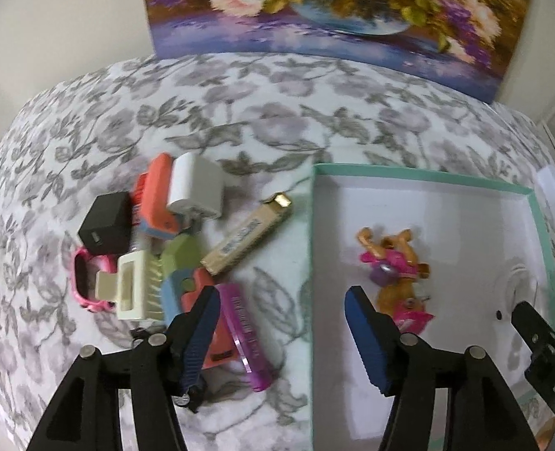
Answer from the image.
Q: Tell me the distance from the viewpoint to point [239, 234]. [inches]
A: roughly 7.1 inches
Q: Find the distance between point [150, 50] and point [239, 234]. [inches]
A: roughly 16.1 inches
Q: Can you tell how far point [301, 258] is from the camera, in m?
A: roughly 0.193 meters
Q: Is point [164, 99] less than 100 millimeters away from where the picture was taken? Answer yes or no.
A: no
